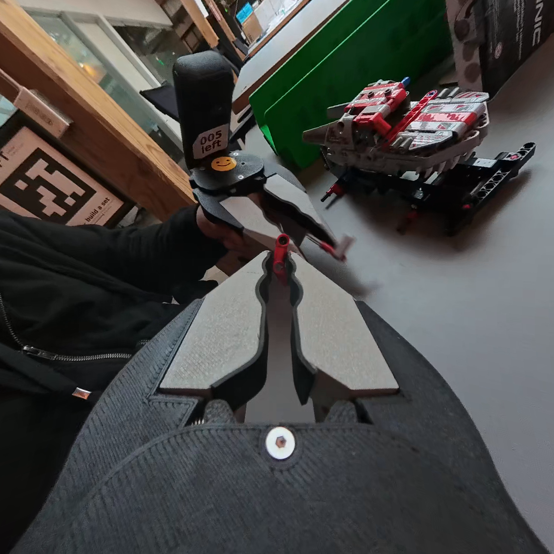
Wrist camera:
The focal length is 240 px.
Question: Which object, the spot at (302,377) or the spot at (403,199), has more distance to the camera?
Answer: the spot at (403,199)

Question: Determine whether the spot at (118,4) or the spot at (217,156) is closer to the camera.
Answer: the spot at (217,156)

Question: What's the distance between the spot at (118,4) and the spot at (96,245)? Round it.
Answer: 645 centimeters

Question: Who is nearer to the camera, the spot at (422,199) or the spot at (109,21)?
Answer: the spot at (422,199)

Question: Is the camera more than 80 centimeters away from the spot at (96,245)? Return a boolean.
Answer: false

